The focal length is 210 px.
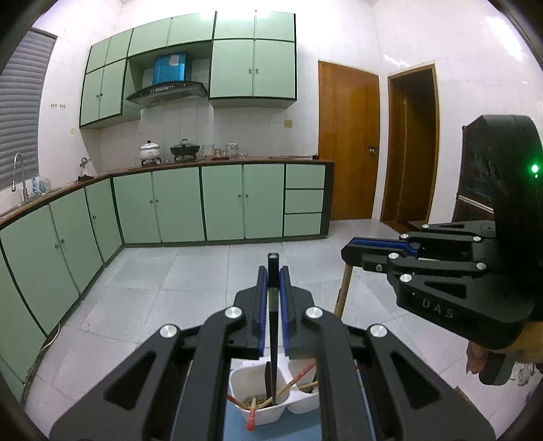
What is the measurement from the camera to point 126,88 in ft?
4.410

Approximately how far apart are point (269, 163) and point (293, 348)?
1.733m

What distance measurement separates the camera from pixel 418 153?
2241mm

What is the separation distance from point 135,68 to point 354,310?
2.949m

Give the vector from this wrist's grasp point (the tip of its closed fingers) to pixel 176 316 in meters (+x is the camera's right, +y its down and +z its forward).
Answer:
(-0.563, 0.513, 0.903)

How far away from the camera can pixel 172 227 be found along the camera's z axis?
1785 millimetres

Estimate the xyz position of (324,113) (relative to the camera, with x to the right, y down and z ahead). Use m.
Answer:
(0.591, -1.254, 2.114)

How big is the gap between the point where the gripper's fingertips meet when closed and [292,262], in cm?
155.7

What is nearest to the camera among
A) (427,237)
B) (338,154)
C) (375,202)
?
(427,237)

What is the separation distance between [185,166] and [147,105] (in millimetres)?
1046

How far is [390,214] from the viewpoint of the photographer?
2.546 metres

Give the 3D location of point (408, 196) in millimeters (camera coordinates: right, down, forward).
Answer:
(1899, -362, 2452)

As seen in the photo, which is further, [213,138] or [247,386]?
[213,138]

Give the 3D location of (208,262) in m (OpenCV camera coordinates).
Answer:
(-0.525, 0.327, 1.616)

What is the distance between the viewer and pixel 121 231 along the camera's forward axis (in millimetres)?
1694

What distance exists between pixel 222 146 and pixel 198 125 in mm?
364

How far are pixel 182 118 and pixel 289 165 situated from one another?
4.252 ft

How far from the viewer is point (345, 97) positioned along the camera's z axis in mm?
2070

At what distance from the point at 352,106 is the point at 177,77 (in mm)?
1988

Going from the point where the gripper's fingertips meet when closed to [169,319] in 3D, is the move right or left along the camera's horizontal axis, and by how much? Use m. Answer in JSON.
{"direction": "left", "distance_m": 0.593}

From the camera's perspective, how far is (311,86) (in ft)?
6.492

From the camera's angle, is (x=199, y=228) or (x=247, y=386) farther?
(x=199, y=228)

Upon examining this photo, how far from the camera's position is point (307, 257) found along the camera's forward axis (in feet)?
5.640

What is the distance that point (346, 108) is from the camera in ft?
6.964

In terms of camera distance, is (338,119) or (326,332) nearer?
(326,332)

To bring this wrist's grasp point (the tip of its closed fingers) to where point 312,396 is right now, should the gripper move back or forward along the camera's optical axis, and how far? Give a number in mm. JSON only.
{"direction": "forward", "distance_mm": 59}

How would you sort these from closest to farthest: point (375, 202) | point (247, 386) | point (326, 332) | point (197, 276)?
point (326, 332)
point (247, 386)
point (197, 276)
point (375, 202)
